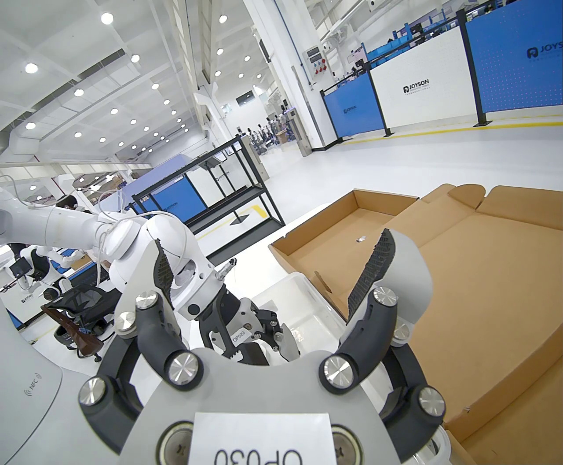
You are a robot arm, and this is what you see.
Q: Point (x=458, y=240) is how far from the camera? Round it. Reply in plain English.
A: From the viewpoint of this photo, point (x=458, y=240) is 34 cm away.
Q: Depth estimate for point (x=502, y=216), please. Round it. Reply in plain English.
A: The distance between the lens and point (x=502, y=216) is 32 cm.
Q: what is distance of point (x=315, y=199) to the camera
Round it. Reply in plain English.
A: The range from the camera to point (x=315, y=199) is 276 cm.
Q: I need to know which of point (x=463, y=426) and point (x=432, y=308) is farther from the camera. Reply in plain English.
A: Between point (x=463, y=426) and point (x=432, y=308), the greater distance from the camera belongs to point (x=432, y=308).
